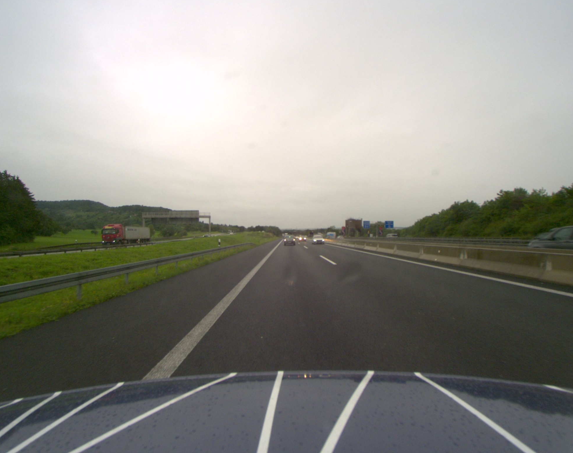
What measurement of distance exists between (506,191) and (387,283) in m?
77.1

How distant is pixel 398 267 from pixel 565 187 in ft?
204

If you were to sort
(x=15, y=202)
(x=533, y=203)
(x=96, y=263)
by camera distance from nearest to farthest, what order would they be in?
(x=96, y=263) → (x=533, y=203) → (x=15, y=202)

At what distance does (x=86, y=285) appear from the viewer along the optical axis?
262 inches

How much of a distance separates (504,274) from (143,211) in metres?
86.0

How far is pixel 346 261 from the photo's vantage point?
1588 cm

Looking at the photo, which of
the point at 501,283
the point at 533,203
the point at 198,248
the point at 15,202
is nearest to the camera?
the point at 501,283

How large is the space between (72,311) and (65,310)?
19 cm

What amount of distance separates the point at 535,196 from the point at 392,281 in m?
71.9

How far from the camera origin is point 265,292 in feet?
25.3

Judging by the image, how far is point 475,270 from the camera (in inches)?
408

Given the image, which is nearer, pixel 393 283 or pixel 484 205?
pixel 393 283

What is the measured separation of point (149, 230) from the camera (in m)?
60.4

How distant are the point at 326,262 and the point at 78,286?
11.7 metres

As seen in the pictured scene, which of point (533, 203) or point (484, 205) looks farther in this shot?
point (484, 205)

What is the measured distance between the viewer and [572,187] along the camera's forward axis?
52.1 meters

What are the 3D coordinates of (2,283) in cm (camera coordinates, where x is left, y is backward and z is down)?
(905, -823, 181)

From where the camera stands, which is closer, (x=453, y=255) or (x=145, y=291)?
(x=145, y=291)

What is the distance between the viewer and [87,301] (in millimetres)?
6645

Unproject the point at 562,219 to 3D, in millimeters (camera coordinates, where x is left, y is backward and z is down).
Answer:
(-46604, -46144, -1145)

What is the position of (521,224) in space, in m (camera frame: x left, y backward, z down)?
(-47.69, -55.41, -0.42)

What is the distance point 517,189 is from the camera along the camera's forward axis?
6578cm

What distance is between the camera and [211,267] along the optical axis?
584 inches
